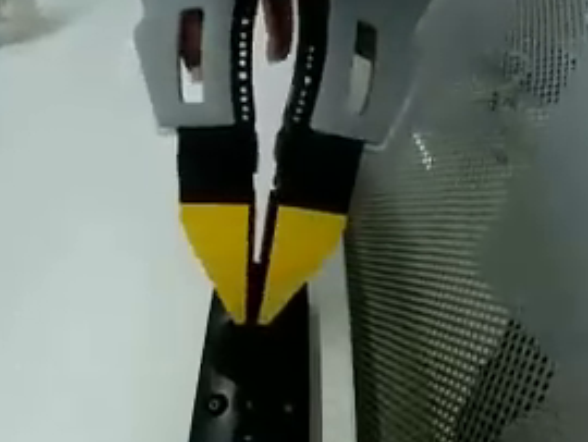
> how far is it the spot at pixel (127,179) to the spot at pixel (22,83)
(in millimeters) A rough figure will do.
The segment joining the spot at pixel (127,179) and the spot at pixel (22,83) has a length of 240 millimeters.
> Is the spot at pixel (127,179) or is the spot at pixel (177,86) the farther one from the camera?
Of the pair the spot at pixel (127,179) and the spot at pixel (177,86), the one farther out is the spot at pixel (127,179).
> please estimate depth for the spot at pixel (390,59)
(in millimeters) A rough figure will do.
Seen from the camera, the spot at pixel (390,59) lies at a depth of 128 millimeters.
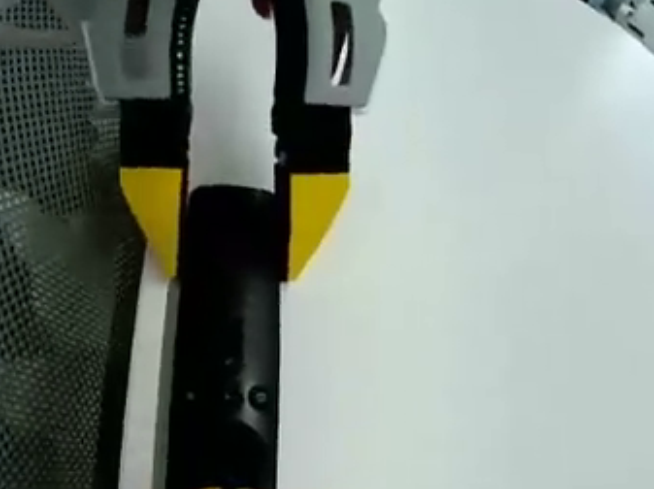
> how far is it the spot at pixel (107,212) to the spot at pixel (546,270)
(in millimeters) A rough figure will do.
The segment joining the spot at pixel (107,212) and the spot at pixel (546,270) has a length of 231 millimeters.
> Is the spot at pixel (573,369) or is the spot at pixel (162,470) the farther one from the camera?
Of the pair the spot at pixel (573,369) and the spot at pixel (162,470), the one farther out is the spot at pixel (573,369).
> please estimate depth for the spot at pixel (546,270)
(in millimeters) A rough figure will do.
Seen from the camera, the spot at pixel (546,270) lies at a depth of 213 millimeters.
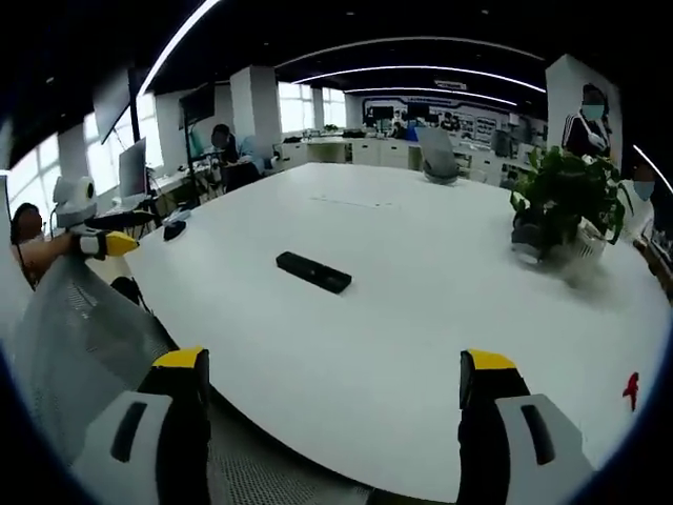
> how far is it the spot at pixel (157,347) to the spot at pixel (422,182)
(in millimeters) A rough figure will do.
The segment joining the spot at pixel (157,347) and the spot at pixel (422,182) has a length of 995 millimeters.
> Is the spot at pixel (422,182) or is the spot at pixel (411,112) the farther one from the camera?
Of the pair the spot at pixel (422,182) and the spot at pixel (411,112), the one farther out is the spot at pixel (411,112).
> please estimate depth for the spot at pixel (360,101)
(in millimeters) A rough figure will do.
Seen from the camera, the spot at pixel (360,101) lies at a depth of 4830 millimeters.
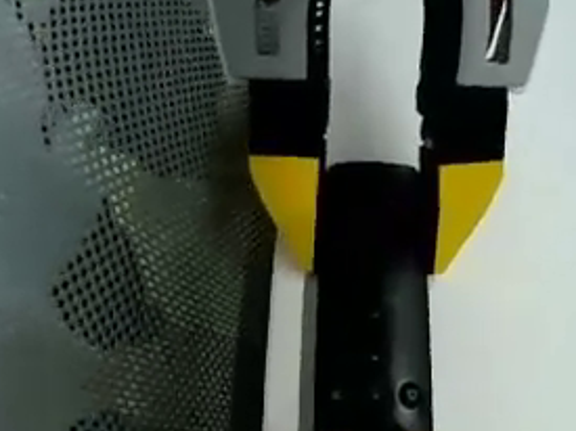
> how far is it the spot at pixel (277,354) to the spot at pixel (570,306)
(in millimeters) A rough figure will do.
The segment joining the spot at pixel (277,354) and the spot at pixel (570,306) has a length of 118 millimeters.
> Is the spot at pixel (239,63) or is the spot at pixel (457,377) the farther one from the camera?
Of the pair the spot at pixel (239,63) and the spot at pixel (457,377), the one farther out is the spot at pixel (457,377).
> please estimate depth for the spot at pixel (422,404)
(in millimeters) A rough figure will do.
Seen from the camera, the spot at pixel (422,404) lies at a depth of 131 millimeters.
